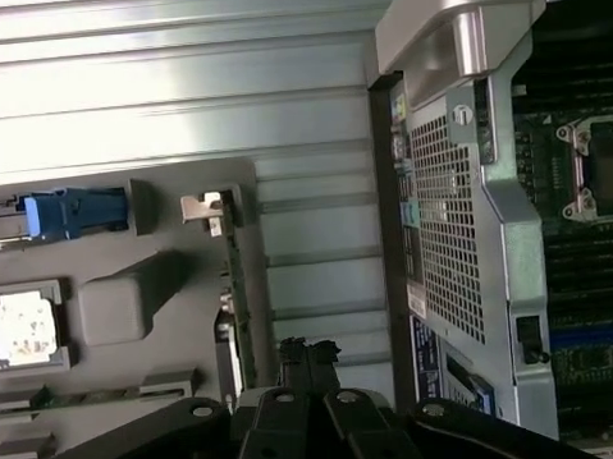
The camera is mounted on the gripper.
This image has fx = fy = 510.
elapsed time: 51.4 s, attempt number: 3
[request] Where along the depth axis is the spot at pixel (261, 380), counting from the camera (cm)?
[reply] 36.8 cm.
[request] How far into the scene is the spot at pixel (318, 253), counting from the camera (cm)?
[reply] 37.1 cm.
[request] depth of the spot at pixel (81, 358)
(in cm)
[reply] 35.8 cm.
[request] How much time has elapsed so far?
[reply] 51.4 s
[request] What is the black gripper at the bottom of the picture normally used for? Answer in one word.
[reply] Grasping
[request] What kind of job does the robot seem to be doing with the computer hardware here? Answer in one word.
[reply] Assembly
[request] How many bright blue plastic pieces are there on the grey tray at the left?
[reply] There is one bright blue plastic piece on the grey tray.
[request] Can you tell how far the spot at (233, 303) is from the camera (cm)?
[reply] 28.5 cm.
